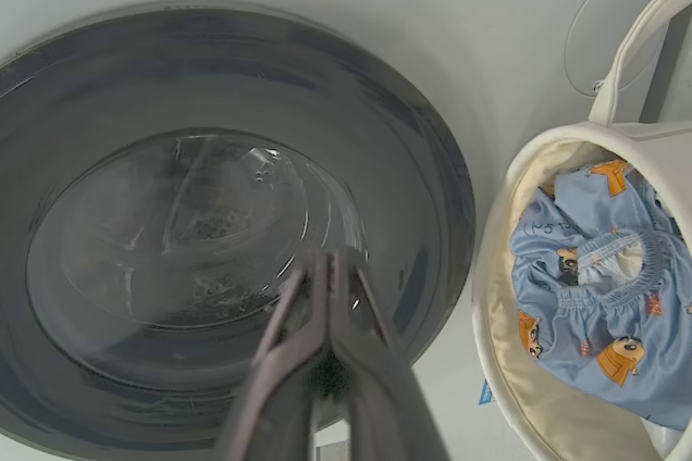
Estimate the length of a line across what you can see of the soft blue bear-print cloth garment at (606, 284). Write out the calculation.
Real span ≈ 19.1 cm
Opposite edges: (591, 166), (623, 407)
Span in pixels = sqrt((623 - 591)^2 + (407 - 166)^2) = 243 px
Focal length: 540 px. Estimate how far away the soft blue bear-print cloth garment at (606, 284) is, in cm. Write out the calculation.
Distance = focal length * real span / span in pixels = 540 * 19.1 / 243 = 42.4 cm
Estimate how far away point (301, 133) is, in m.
0.43
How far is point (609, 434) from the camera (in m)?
0.47
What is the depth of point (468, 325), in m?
0.62
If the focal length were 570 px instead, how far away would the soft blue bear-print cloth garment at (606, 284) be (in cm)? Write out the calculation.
Distance = focal length * real span / span in pixels = 570 * 19.1 / 243 = 44.8 cm
